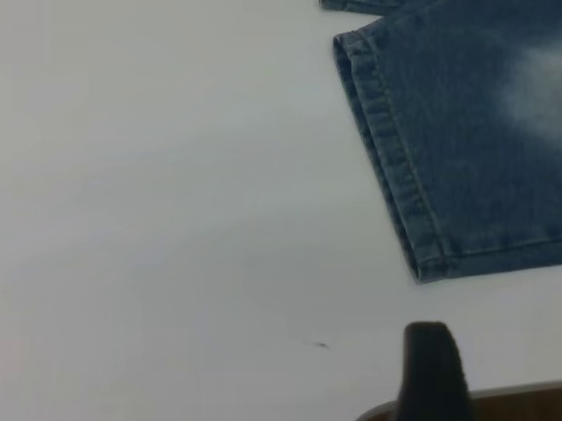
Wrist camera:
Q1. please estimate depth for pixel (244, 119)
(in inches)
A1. 17.5 in

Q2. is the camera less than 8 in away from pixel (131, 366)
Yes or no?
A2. No

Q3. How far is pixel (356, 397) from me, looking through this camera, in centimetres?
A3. 35.2 cm

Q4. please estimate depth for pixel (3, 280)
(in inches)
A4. 15.8 in

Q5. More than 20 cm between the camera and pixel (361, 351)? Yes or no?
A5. Yes

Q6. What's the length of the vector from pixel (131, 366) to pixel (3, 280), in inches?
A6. 3.5 in

